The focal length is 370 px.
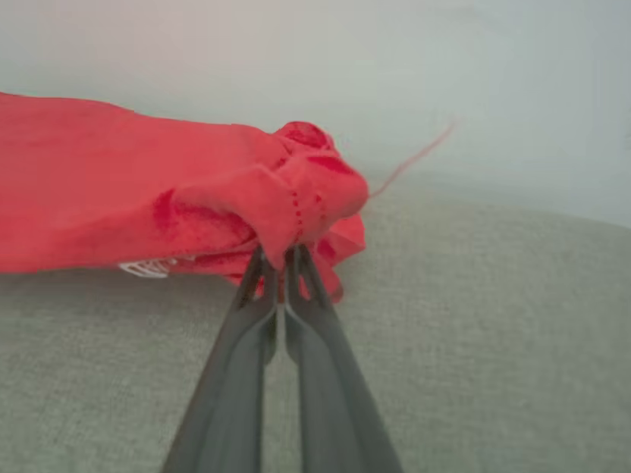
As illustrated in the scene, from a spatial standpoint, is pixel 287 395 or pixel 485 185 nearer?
pixel 287 395

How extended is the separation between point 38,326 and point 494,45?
0.42 metres

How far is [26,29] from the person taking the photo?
0.36 m

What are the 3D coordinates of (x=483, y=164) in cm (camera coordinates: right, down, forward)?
(19.8, -8.5, 46.0)

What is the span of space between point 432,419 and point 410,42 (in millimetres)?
334

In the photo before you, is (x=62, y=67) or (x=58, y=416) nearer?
(x=58, y=416)

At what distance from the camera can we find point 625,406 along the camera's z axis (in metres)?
0.19

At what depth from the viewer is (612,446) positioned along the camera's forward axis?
0.17 metres

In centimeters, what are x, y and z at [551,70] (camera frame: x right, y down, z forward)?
(22.8, -16.2, 37.5)

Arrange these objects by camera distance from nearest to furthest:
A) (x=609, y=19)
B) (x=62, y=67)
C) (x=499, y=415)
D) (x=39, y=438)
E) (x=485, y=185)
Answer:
1. (x=39, y=438)
2. (x=499, y=415)
3. (x=609, y=19)
4. (x=62, y=67)
5. (x=485, y=185)

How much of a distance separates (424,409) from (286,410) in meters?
0.06

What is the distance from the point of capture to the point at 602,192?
0.47 m

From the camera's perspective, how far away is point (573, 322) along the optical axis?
21.9 cm

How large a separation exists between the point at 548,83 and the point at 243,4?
1.016 ft

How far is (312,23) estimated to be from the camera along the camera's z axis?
35.2cm

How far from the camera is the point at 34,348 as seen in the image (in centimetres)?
14.9

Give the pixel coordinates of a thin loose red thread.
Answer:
(412,161)

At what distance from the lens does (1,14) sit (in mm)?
351
